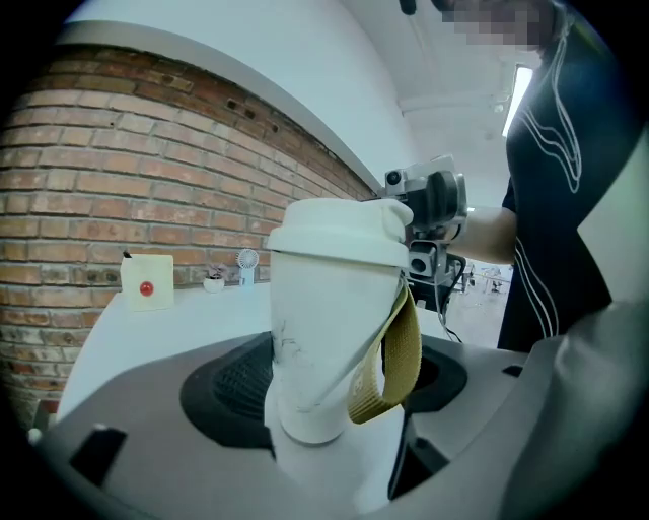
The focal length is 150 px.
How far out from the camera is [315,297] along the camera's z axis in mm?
63

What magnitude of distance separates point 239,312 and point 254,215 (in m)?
0.342

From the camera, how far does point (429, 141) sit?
6.784 feet

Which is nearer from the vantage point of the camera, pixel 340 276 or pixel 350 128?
pixel 340 276

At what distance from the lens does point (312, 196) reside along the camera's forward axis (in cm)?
71.7

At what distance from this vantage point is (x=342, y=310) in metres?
0.062

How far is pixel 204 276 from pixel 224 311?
7.31 inches

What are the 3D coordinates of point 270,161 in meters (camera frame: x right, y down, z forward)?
(-0.212, -0.371, 0.511)

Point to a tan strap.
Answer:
(390, 361)

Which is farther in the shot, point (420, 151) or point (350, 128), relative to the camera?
point (420, 151)

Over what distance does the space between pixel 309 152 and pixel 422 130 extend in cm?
267.3

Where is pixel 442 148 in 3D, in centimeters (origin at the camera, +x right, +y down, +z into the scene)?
(223.5, -210.4, 211.7)

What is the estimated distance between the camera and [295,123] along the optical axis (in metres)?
0.546

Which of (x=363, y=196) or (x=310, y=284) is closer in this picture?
(x=310, y=284)

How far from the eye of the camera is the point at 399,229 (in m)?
0.067

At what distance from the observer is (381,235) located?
62 mm

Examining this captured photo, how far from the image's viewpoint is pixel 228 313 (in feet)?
0.982

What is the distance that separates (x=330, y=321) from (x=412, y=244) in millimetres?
148

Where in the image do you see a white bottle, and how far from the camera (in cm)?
(321, 335), 6.5 cm
